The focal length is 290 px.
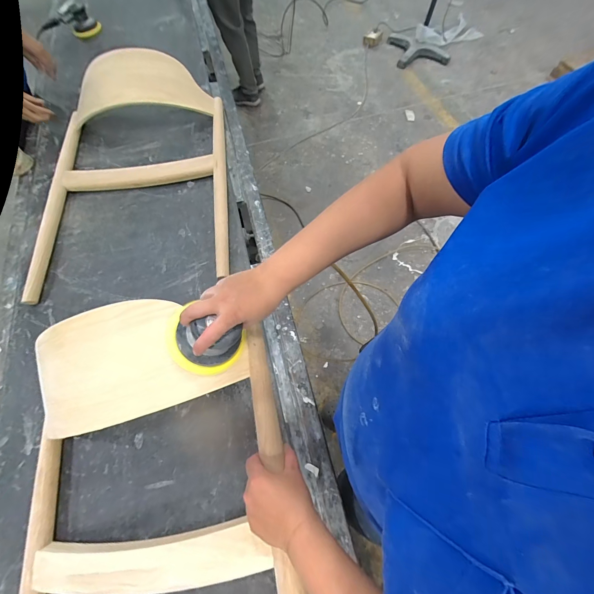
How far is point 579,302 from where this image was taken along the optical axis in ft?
0.492

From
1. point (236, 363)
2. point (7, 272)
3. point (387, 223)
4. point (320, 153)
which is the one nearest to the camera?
point (387, 223)

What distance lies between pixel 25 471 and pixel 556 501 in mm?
839

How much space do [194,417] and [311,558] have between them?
0.384m

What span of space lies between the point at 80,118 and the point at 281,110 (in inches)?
57.80

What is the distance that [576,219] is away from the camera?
0.166 meters

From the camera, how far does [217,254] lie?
2.415 ft

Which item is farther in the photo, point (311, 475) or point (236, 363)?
point (311, 475)

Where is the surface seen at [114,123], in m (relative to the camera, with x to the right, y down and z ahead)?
(-0.642, -0.609, 1.023)

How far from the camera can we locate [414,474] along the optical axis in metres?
0.210

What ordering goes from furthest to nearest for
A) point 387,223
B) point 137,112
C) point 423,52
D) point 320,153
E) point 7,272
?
point 423,52 → point 320,153 → point 137,112 → point 7,272 → point 387,223

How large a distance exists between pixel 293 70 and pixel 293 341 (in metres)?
2.451

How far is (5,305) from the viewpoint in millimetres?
733

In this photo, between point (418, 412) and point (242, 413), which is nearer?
point (418, 412)

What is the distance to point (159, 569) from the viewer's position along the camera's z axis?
42.2 cm

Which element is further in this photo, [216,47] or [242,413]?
[216,47]

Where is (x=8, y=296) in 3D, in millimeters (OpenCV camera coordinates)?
(-734, -1, 740)

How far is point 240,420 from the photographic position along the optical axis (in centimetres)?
61.6

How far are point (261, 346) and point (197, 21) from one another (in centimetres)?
167.0

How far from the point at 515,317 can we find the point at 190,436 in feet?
2.039

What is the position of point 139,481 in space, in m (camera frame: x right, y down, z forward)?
(-0.308, 0.360, 0.569)

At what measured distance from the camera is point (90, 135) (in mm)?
1006

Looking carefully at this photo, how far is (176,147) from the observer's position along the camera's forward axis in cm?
96.1
